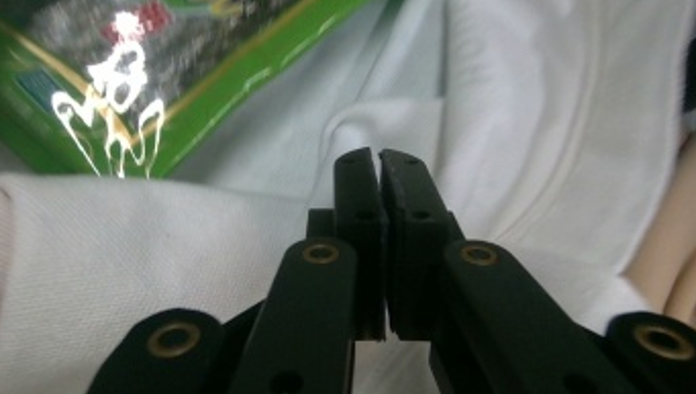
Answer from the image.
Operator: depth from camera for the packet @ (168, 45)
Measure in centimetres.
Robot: Approximately 12.4 cm.
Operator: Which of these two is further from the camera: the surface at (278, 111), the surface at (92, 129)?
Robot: It would be the surface at (278, 111).
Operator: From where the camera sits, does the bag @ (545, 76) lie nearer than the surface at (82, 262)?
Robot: No
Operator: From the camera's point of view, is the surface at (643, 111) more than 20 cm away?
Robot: No
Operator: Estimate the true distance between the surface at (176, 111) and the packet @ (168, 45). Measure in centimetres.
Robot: Just about 2.0 cm.
